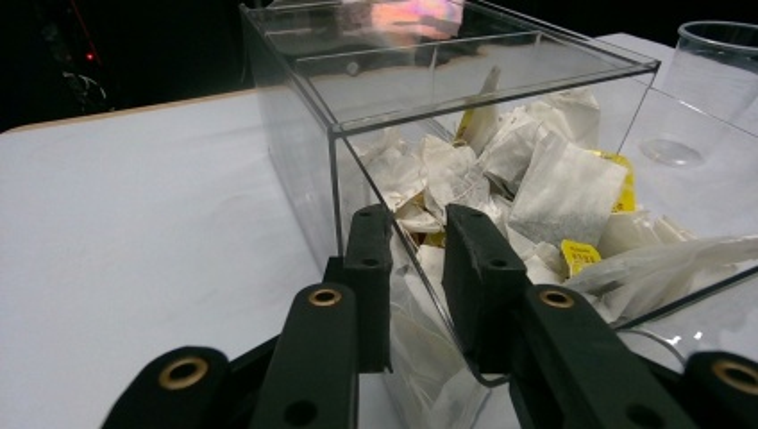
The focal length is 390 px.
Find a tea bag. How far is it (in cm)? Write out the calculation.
Pixel: (569, 190)
Opposite edges: (548, 242), (585, 151)
Apparent size = √((585 - 548)² + (242 - 151)²) = 98 px
Actual size ≈ 4.4 cm
Depth = focal length · actual size / apparent size = 390 · 4.4 / 98 = 17.5 cm
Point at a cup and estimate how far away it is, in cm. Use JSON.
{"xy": [712, 77], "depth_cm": 26.9}
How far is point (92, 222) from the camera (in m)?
0.257
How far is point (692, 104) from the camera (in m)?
0.283
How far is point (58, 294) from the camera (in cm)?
21.3
